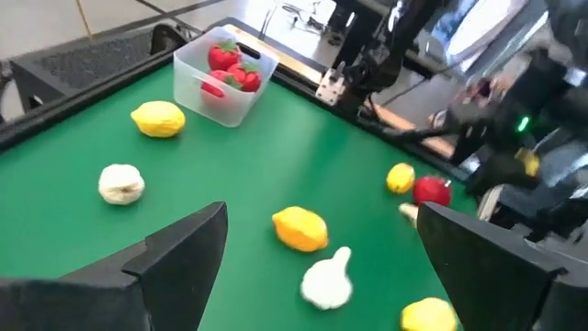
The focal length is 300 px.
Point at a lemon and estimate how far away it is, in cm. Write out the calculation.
Pixel: (401, 175)
Edges: (390, 189), (412, 167)
Size in the image = √((412 - 390)² + (189 - 167)²) = 31 px
True size ≈ 6.3 cm
Depth = focal length × true size / size in the image = 300 × 6.3 / 31 = 61.0 cm
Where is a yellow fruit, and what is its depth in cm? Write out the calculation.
Pixel: (158, 118)
Edges: (158, 101), (158, 137)
Size in the image = 137 - 101 = 36 px
True size ≈ 5.1 cm
Depth = focal length × true size / size in the image = 300 × 5.1 / 36 = 42.5 cm
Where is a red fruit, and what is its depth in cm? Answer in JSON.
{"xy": [245, 72], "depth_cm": 54.7}
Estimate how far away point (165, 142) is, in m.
0.443
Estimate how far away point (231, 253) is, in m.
0.363
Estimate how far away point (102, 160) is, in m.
0.379
